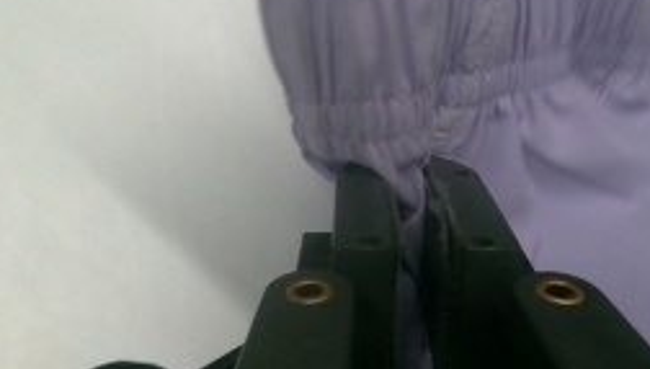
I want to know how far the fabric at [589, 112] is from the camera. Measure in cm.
15.2
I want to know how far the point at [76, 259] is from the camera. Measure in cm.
12.5
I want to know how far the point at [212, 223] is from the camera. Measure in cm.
13.2
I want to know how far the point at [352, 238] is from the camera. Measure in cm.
8.1
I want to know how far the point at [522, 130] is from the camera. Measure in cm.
14.3
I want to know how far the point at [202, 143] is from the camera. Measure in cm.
14.4
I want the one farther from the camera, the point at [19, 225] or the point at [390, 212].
point at [19, 225]
